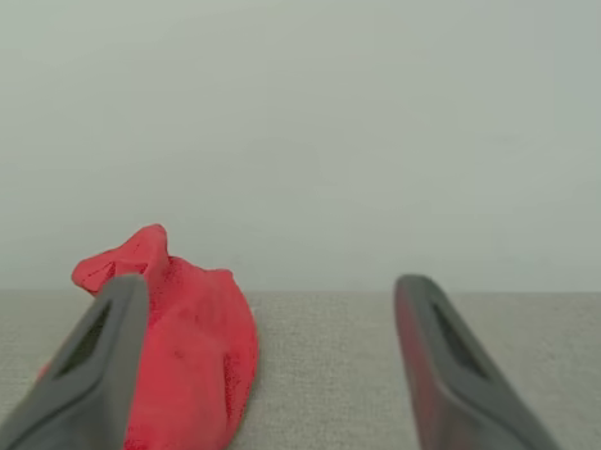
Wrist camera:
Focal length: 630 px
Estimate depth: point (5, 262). 68.7 centimetres
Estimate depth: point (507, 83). 59.2 centimetres
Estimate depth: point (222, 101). 61.2 centimetres
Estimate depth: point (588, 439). 31.0 centimetres
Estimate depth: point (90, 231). 66.7 centimetres
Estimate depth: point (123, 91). 61.4 centimetres
